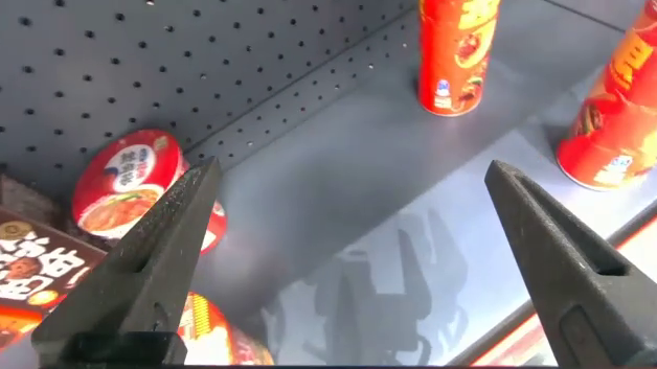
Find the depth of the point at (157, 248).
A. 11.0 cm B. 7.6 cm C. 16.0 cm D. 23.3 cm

B

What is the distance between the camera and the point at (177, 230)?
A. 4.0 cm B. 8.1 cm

B

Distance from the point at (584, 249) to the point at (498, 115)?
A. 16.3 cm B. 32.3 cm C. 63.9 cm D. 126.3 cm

B

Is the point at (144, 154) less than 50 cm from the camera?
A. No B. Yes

B

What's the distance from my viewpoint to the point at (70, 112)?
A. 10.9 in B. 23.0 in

A

